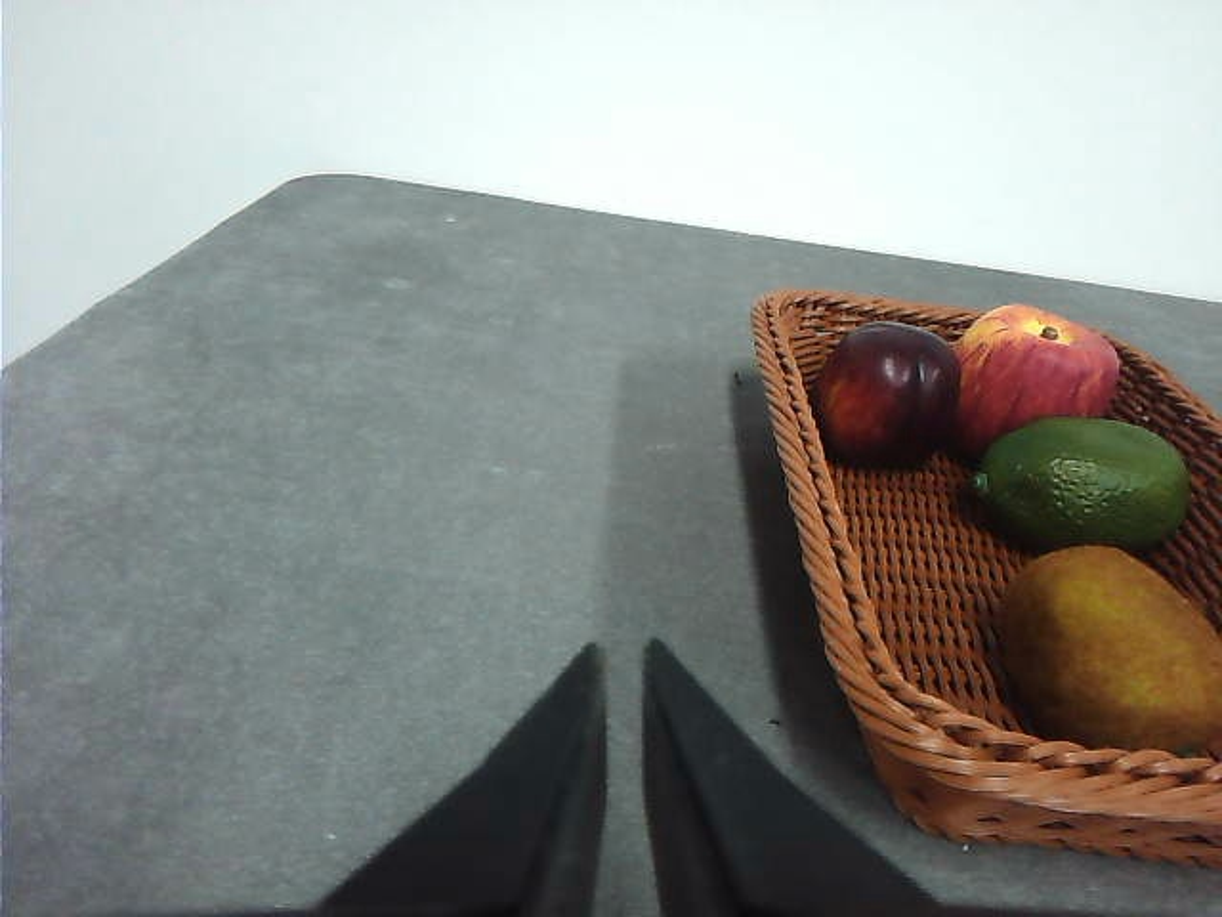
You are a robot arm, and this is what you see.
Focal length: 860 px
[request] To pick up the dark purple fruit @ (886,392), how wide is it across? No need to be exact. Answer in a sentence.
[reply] Width-wise, the dark purple fruit @ (886,392) comes in at 2 in.
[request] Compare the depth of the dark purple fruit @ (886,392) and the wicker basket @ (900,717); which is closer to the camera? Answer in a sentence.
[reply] Depth-wise, of the dark purple fruit @ (886,392) and the wicker basket @ (900,717), the nearer is the wicker basket.
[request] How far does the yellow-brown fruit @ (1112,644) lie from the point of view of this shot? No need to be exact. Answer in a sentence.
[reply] The yellow-brown fruit @ (1112,644) has a depth from the camera of 10 in.
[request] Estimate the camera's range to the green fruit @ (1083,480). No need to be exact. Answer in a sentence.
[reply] In camera coordinates, the green fruit @ (1083,480) has a depth of 13 in.
